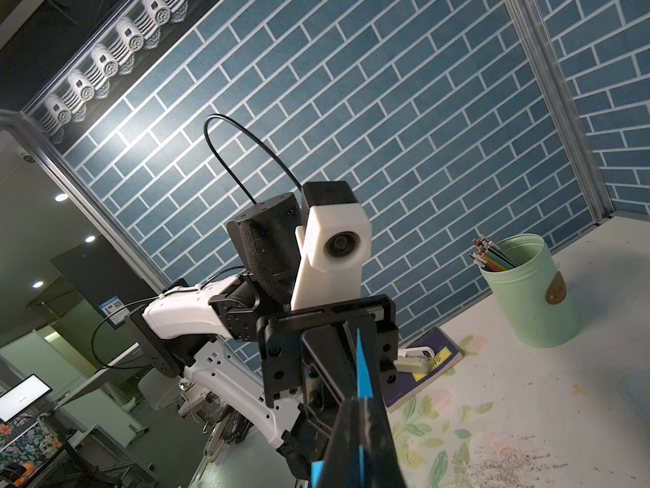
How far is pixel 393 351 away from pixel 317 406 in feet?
0.195

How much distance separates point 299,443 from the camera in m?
0.428

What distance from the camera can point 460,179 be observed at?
63.9 centimetres

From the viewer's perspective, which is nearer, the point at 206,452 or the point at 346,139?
the point at 346,139

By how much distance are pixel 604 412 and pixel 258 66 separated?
31.56 inches

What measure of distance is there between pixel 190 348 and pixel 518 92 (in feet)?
2.645

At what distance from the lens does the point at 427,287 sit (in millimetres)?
708

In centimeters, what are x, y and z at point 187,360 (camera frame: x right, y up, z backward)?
(-20.5, -16.4, -43.2)

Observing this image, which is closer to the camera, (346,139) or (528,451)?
(528,451)

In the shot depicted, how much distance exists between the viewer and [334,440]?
2.90 inches

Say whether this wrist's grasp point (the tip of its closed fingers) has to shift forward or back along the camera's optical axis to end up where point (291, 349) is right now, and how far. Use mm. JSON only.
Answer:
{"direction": "forward", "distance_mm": 80}

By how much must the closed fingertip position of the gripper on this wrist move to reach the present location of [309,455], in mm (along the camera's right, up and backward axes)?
(-32, -255, -330)

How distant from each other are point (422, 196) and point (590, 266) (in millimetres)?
364

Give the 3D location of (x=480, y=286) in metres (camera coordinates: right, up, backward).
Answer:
(0.424, -0.108, -0.698)

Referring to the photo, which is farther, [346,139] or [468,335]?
[346,139]

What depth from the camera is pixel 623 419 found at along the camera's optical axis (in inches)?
11.50

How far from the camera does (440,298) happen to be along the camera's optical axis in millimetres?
714

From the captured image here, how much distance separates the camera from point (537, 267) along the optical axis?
38.7 centimetres

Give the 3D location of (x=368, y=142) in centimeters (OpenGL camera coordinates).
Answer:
(10.5, 21.8, -63.3)

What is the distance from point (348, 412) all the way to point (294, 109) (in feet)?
2.100

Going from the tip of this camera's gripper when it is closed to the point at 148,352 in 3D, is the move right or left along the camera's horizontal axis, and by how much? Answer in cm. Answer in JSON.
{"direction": "left", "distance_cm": 27.3}

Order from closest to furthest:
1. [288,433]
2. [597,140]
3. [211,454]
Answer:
[288,433] → [597,140] → [211,454]

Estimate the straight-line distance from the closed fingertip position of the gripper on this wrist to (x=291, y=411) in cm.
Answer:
40.4

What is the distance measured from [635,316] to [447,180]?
1.338ft

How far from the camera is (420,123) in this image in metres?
0.616

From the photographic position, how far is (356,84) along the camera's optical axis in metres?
0.607

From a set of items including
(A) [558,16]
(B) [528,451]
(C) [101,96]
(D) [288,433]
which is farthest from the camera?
(C) [101,96]
